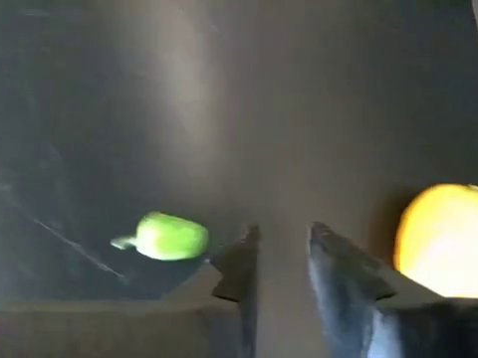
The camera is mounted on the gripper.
How far past the fingertips, in the pointing direction, is the yellow fruit near (x=457, y=242)? Looks like 5.6 cm.
distance left right from fingers to the yellow fruit near (x=457, y=242)? Probably 9.8 cm right.
I'd like to know the vertical offset, gripper frame, from my fingers' line to the yellow fruit near (x=457, y=242). 3.5 cm down relative to the gripper axis.
